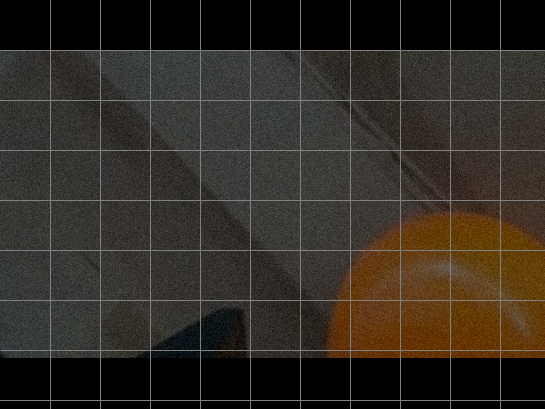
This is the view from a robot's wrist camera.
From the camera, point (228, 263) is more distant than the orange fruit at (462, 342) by 8.0 cm.
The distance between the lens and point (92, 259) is 20.1 cm.
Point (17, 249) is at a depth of 21.3 cm.
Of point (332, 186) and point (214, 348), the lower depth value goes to point (214, 348).
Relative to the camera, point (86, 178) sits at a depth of 19.6 cm.
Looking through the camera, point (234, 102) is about 17.3 cm away.
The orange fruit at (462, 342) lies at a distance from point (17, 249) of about 15.3 cm.
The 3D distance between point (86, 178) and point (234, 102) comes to 5.2 cm.
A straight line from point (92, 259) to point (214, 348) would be 12.0 cm long.
